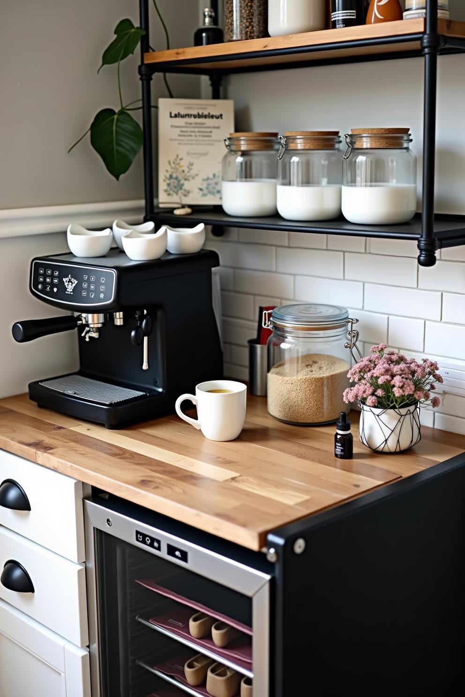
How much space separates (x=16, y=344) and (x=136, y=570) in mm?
735

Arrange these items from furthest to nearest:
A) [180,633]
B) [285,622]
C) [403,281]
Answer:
[403,281], [180,633], [285,622]

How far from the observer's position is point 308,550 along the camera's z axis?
1320 mm

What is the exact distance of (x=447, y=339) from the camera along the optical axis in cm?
183

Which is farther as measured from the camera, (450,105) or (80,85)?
(80,85)

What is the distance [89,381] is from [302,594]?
0.92 metres

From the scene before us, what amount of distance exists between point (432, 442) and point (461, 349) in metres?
0.22

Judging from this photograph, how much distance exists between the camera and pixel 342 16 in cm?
162

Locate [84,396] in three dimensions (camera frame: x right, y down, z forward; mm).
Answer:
(-349, 112, 1905)

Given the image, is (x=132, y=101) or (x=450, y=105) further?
(x=132, y=101)

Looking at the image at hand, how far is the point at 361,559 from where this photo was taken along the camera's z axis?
143cm

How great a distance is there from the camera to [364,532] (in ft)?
4.66

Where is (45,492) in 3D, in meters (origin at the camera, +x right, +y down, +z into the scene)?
(-0.40, 0.31, 1.72)

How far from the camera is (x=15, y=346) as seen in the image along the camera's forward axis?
2.09 m

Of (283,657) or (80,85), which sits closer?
(283,657)

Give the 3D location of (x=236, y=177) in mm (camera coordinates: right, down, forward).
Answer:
(11, -420, 1980)

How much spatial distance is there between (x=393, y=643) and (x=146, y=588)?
504 millimetres

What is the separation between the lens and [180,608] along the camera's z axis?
1629 mm

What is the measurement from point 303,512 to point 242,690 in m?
0.39

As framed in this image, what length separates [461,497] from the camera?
1.63m

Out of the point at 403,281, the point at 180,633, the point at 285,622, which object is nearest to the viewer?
the point at 285,622

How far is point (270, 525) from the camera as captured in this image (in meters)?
1.33

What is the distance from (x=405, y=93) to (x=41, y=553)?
1307 mm
